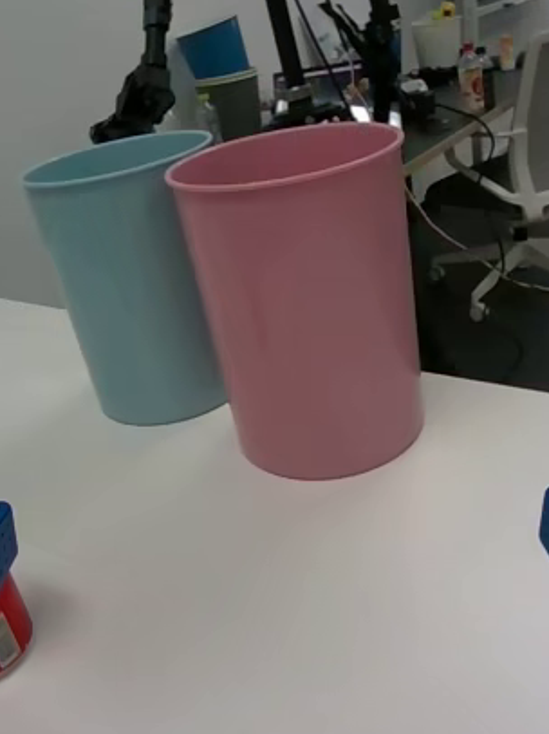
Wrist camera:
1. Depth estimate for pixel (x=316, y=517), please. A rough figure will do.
From the lens, pixel (x=316, y=517) is about 48 centimeters away.
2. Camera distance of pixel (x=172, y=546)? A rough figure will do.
Pixel (x=172, y=546) has a depth from the camera of 48 centimeters.
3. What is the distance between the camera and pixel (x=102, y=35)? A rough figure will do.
Pixel (x=102, y=35) is at a depth of 190 centimeters.
